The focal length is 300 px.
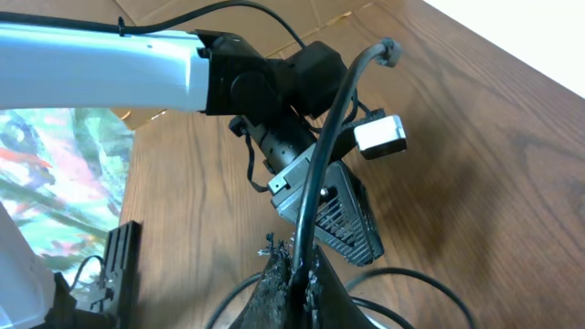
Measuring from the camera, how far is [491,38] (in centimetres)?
52.1

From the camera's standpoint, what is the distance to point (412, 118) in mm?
489

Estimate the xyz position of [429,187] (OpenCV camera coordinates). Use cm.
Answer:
(19.2, 3.4, 40.8)

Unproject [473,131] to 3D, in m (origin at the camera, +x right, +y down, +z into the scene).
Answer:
(0.269, -0.047, 0.432)

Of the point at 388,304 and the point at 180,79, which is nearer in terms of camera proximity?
the point at 180,79

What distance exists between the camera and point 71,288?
0.499 meters

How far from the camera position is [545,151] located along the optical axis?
0.376 m

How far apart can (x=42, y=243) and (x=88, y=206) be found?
29.0cm

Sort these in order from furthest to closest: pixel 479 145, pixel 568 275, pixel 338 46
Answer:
pixel 338 46
pixel 479 145
pixel 568 275

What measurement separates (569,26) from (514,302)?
1.170ft

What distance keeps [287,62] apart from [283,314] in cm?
30.8

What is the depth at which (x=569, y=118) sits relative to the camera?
1.274ft

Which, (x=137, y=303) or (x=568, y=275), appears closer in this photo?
(x=568, y=275)

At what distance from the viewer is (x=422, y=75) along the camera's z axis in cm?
53.7

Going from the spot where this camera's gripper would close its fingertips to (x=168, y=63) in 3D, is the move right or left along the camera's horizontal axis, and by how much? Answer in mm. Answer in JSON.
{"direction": "left", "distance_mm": 92}

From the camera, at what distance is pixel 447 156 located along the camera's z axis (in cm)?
42.5

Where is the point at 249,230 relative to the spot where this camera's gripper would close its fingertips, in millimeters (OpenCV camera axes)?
(-65, 76, 390)

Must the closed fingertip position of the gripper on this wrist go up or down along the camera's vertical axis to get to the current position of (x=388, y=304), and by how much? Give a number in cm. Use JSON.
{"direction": "down", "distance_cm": 13.0}

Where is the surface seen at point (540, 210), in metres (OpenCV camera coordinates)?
(0.290, 0.055, 0.339)

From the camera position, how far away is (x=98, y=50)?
202 mm

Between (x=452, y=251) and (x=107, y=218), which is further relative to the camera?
(x=107, y=218)

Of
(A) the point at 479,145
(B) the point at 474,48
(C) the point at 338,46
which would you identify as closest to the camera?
(A) the point at 479,145

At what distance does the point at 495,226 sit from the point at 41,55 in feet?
1.499

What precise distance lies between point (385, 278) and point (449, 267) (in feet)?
0.242

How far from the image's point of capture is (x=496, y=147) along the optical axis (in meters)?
0.403

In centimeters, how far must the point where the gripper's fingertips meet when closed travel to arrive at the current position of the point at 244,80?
19.6

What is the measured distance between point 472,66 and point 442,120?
0.129 meters
